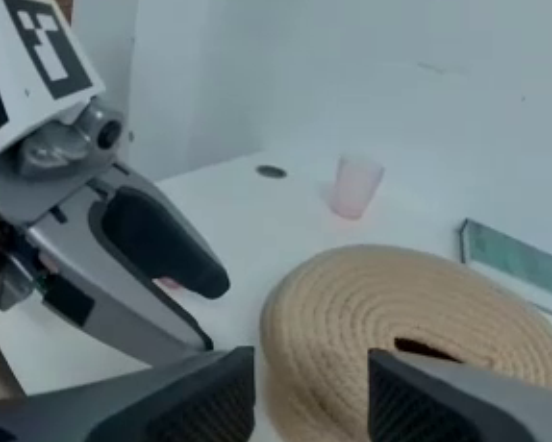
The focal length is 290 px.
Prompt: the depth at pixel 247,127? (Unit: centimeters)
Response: That's 71.5 cm.

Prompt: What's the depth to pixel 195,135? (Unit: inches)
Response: I'd estimate 32.3 in.

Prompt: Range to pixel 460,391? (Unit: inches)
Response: Around 2.6 in.

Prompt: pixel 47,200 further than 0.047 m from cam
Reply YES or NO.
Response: YES.

